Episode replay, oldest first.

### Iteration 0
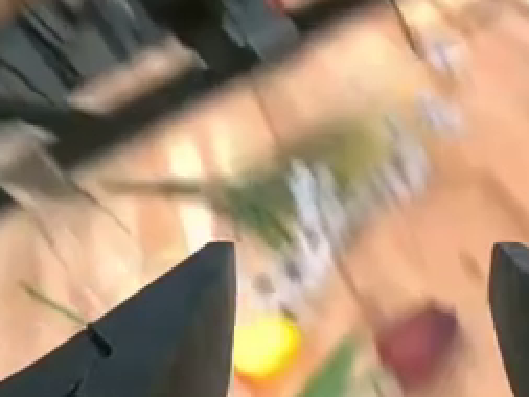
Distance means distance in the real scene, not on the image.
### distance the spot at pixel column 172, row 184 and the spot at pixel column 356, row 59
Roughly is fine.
204 mm


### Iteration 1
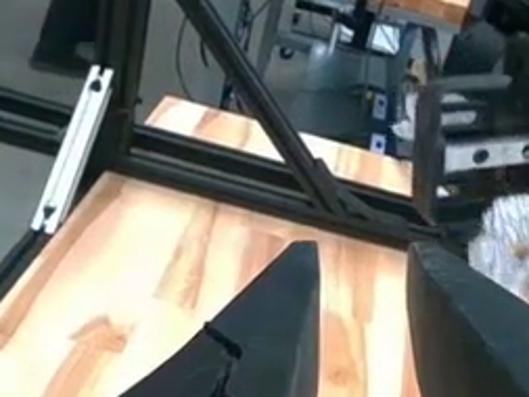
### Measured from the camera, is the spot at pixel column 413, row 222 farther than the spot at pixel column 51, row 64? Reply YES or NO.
NO

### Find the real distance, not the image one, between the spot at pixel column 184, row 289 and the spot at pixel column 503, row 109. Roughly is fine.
352 mm

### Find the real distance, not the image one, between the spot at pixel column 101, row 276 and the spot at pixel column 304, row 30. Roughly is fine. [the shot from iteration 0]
316 mm

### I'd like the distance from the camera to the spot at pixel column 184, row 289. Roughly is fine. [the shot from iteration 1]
553 mm


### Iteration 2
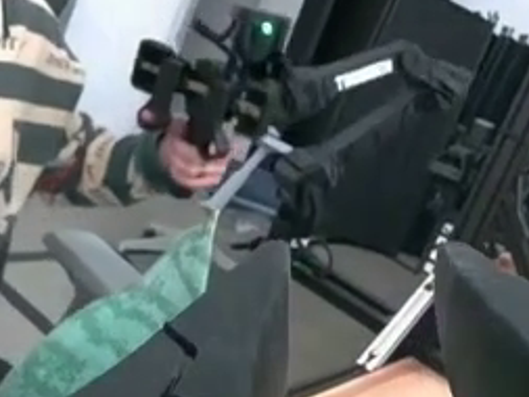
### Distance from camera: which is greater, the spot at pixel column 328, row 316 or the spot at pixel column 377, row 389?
the spot at pixel column 328, row 316


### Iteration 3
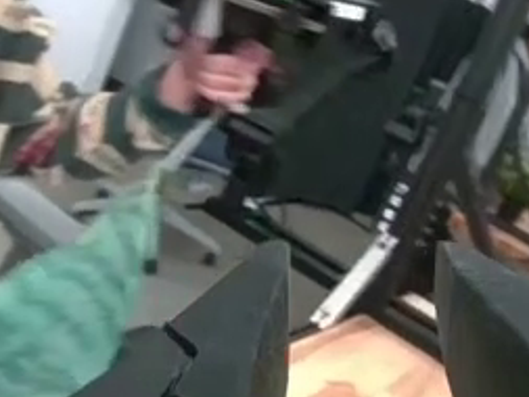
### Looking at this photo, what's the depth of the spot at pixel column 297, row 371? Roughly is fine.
654 mm

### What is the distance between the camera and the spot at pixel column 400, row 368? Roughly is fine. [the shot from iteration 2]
798 mm

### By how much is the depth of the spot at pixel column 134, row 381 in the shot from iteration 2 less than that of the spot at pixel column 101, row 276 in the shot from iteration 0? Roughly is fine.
500 mm

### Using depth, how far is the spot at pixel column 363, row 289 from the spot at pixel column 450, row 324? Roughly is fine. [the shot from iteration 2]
882 mm

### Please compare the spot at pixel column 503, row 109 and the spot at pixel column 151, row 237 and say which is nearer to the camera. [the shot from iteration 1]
the spot at pixel column 503, row 109

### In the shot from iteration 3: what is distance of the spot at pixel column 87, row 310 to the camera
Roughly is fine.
196 mm

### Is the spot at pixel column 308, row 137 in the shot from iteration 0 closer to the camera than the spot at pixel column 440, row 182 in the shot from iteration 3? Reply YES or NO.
YES

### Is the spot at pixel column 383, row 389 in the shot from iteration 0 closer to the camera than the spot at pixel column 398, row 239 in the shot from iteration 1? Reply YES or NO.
YES

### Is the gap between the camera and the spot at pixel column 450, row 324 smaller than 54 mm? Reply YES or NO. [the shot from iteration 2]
NO

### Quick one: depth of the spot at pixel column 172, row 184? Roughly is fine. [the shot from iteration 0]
617 mm

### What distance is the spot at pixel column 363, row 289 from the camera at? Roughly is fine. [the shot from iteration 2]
962 mm

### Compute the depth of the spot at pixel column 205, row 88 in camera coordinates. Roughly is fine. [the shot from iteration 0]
703 mm

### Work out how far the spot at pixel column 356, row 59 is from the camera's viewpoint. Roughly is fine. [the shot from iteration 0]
624 mm

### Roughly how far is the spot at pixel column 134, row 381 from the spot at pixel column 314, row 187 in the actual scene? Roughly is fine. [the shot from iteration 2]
885 mm

